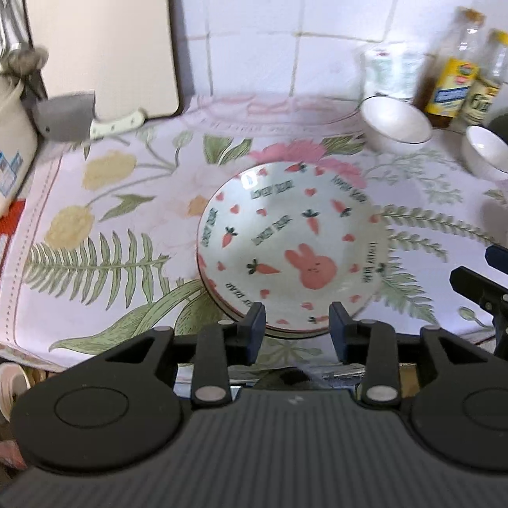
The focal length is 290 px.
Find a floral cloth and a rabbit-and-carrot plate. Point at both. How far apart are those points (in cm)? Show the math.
Floral cloth: at (100, 262), depth ≈ 31.3 cm
Rabbit-and-carrot plate: at (291, 238), depth ≈ 32.6 cm
Difference across the image ≈ 24.4 cm
Depth difference = 32.6 − 31.3 = 1.3 cm
Straight-line distance = √(difference across the image² + depth difference²) = √(24.4² + 1.3²) = 24.4 cm
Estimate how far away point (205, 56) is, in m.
0.416
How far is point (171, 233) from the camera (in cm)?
34.3
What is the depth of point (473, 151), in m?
0.413
